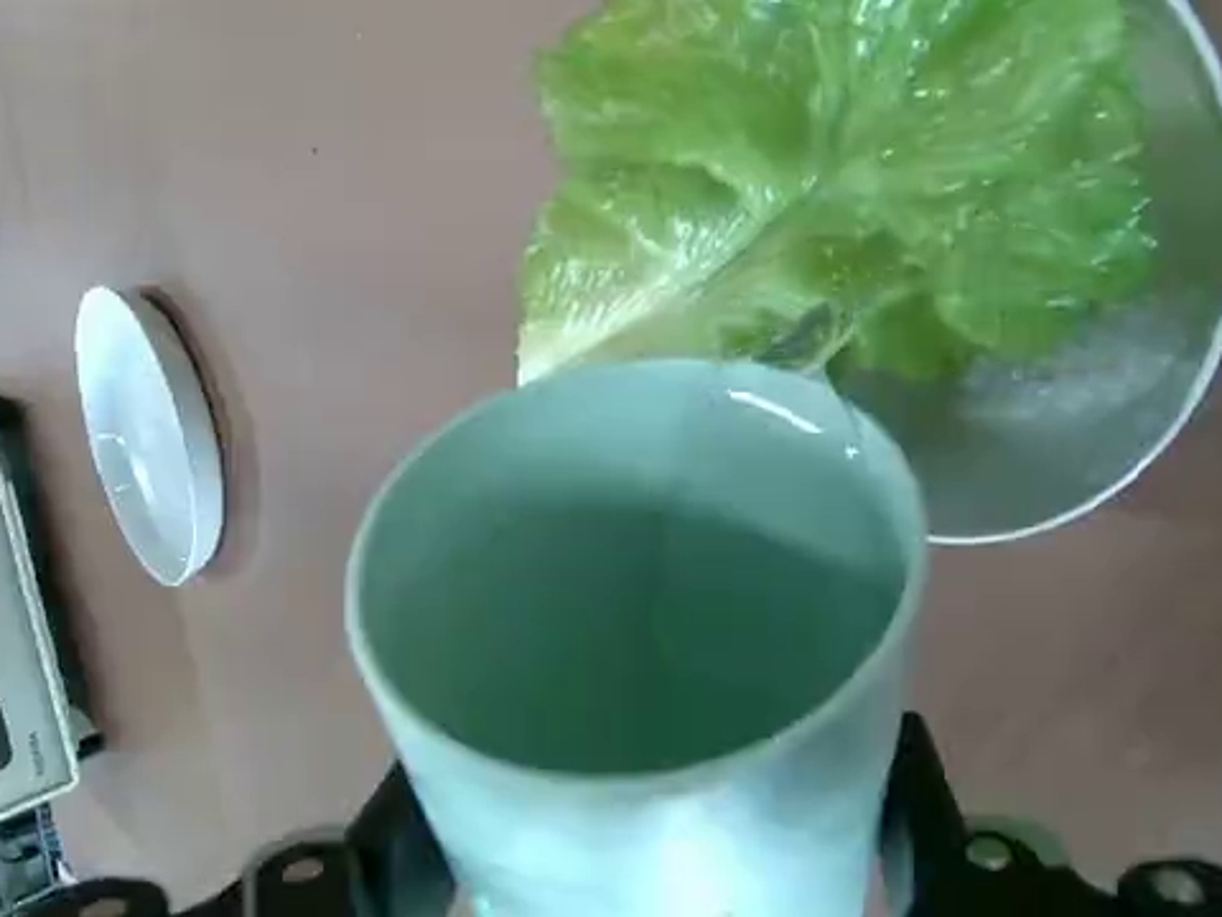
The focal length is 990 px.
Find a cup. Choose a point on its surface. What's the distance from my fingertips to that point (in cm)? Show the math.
Where the fingertips would meet: at (680, 742), depth: about 15.6 cm
Cup: at (637, 584), depth: about 15.1 cm
Forward = object depth - fingertip depth = 15.1 - 15.6 = -0.5 cm
Right of the fingertips: about -0.6 cm
Down from the fingertips: about -2.6 cm
Straight-line distance = sqrt(forward^2 + right^2 + down^2) = sqrt((-0.5)^2 + (-0.6)^2 + (-2.6)^2) = 2.7 cm
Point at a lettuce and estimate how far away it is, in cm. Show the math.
Location: (841, 110)
Edges: (540, 80), (1126, 80)
Apparent size = 1126 - 540 = 586 px
Actual size: about 10.3 cm
Depth = focal length * actual size / apparent size = 990 * 10.3 / 586 = 17.4 cm
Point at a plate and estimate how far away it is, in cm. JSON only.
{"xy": [151, 429], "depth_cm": 60.1}
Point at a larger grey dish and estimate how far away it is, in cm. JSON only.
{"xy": [1017, 449], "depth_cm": 18.6}
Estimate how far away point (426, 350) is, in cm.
38.5
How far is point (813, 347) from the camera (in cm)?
19.8
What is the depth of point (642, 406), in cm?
13.4
